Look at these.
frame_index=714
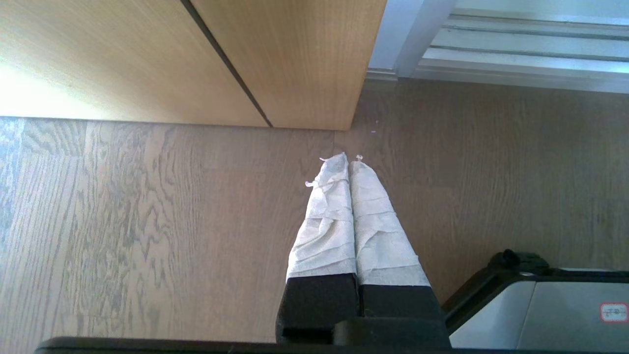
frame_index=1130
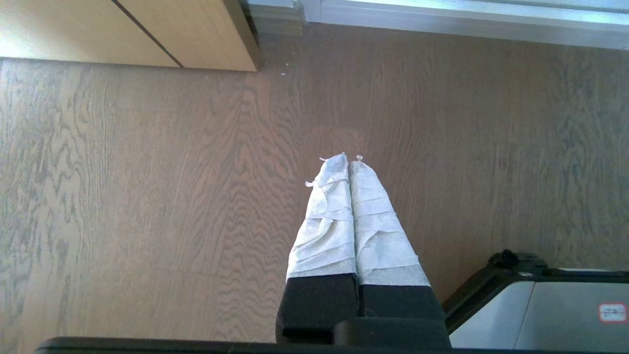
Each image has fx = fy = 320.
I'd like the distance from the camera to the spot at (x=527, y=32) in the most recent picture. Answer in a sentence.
The z-distance from the camera to the spot at (x=527, y=32) in the most recent picture is 66.8 centimetres.
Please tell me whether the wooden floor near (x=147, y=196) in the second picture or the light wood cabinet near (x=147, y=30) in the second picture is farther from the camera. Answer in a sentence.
Measured from the camera, the farther of the wooden floor near (x=147, y=196) in the second picture and the light wood cabinet near (x=147, y=30) in the second picture is the wooden floor.
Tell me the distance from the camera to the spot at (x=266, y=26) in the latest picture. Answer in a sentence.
The photo places the spot at (x=266, y=26) in the latest picture at a depth of 68.6 centimetres.
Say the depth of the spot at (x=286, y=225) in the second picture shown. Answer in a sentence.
The photo places the spot at (x=286, y=225) in the second picture shown at a depth of 66.9 centimetres.
